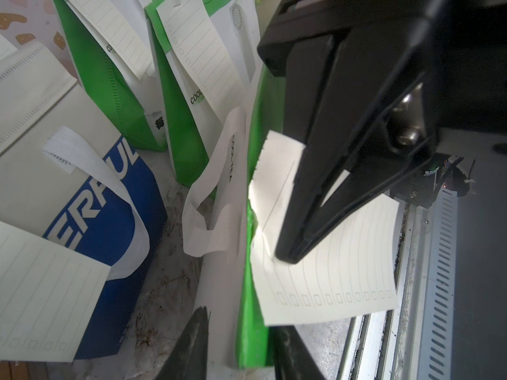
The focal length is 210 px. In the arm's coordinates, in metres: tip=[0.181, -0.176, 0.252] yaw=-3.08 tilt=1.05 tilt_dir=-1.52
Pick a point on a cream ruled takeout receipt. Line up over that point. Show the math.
Cream ruled takeout receipt: pixel (330, 280)
Where the gripper would land: (242, 318)
Offset right in the picture ≈ 0.043 m
Offset up in the picture ≈ 0.015 m
Picture right, in the arm's axes = (cos(yaw), sin(yaw)) = (cos(-3.08), sin(-3.08)) = (-0.998, -0.062)
Picture up, in the arm's axes = (-sin(yaw), cos(yaw)) = (0.062, -0.998)
Move = offset right · picture right + offset up · picture up = 0.043 · (-0.998, -0.062) + 0.015 · (0.062, -0.998) = (-0.042, -0.018) m
Goal = tip + move = (0.181, -0.176) + (-0.042, -0.018) = (0.139, -0.194) m
Distance to move = √((-0.042)² + (-0.018)²) = 0.046 m
Lined up to begin with (within 0.02 m)? 0.046 ≥ 0.02, so no
